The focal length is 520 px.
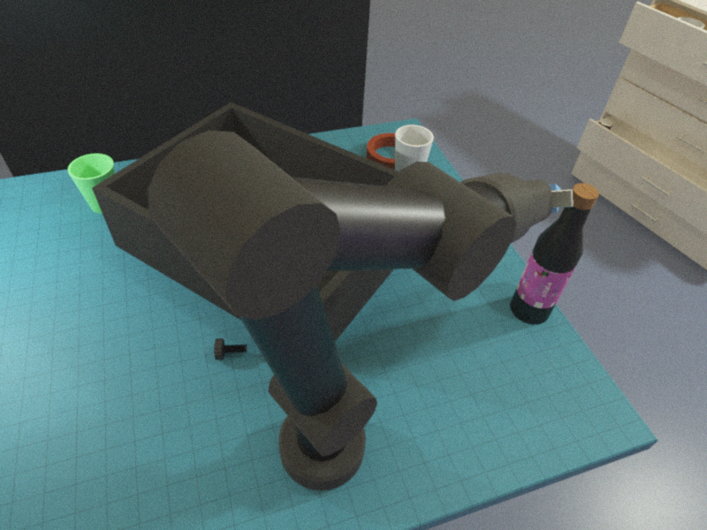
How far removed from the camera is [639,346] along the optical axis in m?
1.765

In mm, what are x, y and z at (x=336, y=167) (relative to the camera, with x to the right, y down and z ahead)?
(-29, -164, 872)

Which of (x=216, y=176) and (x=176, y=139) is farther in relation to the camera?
(x=176, y=139)

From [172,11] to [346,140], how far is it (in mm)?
510

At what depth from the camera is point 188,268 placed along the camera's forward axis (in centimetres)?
74.8

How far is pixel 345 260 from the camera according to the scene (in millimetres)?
330

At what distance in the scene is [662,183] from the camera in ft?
6.530

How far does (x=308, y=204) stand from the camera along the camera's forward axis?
26.8 centimetres

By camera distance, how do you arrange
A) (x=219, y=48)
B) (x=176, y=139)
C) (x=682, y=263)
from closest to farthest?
(x=176, y=139) → (x=219, y=48) → (x=682, y=263)

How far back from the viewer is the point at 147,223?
0.730 metres

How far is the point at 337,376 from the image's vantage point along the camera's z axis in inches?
18.30

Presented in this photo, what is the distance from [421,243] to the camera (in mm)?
361

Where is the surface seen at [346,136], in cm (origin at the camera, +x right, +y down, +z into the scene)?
(-1.4, -27.0, 109.2)

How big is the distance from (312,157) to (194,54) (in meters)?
0.580

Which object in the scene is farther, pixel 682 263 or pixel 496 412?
pixel 682 263

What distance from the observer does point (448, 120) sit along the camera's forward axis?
2.679m

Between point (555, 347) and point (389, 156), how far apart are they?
1.644 ft

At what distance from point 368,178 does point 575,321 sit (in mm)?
1281

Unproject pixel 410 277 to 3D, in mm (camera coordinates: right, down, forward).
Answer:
(91, 20, 830)

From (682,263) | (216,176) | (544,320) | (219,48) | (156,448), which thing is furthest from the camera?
(682,263)

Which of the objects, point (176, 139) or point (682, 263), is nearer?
point (176, 139)

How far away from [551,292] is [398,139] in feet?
1.202

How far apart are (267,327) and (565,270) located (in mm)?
481
